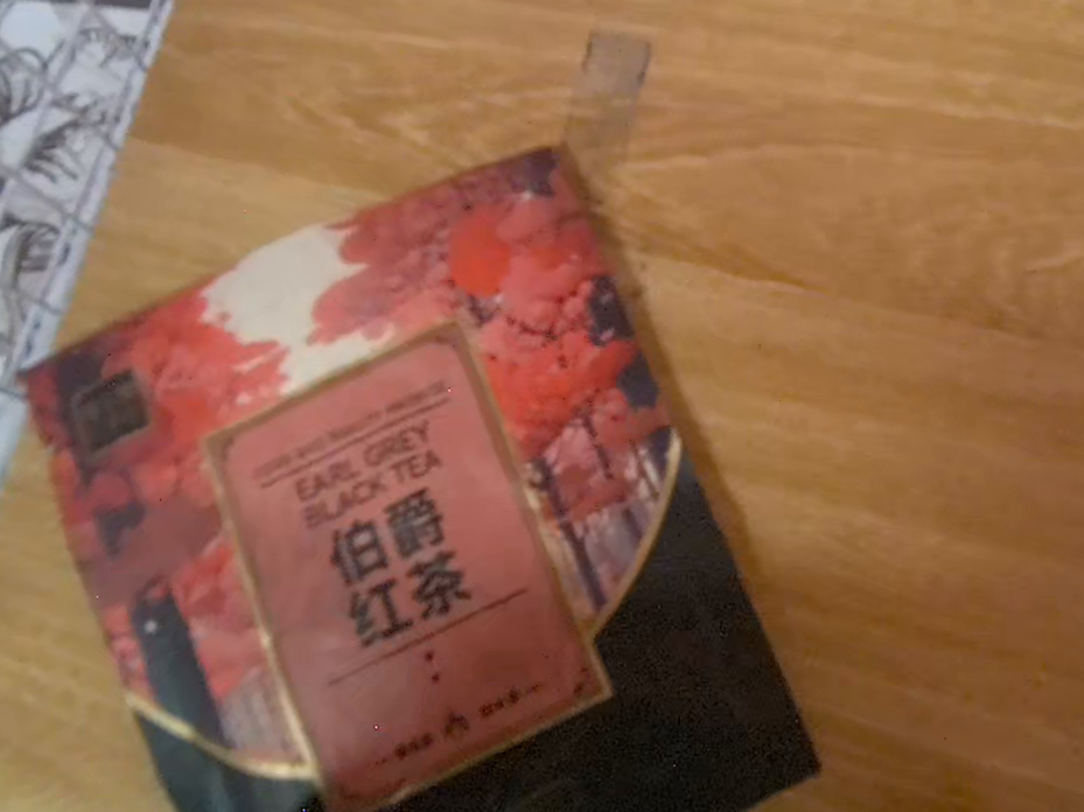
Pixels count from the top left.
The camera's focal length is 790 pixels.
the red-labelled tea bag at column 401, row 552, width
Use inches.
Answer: 1.5in.
